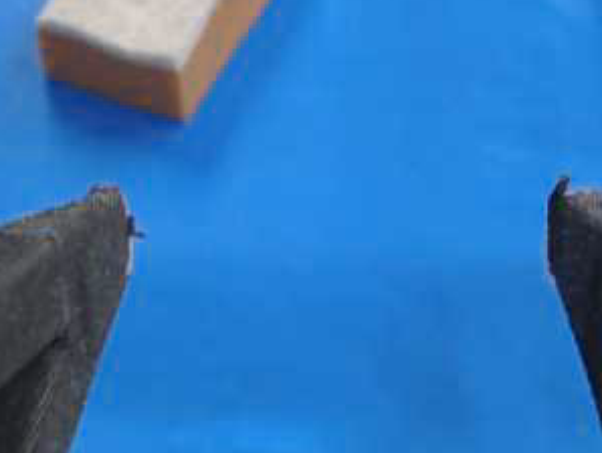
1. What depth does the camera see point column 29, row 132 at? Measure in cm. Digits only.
43.3
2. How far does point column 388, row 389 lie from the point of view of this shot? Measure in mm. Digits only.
373
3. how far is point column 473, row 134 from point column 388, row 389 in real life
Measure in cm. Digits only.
10.3
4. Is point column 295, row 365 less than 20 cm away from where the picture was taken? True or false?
False
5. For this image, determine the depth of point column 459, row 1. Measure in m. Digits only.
0.471
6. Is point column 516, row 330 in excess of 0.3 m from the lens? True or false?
True
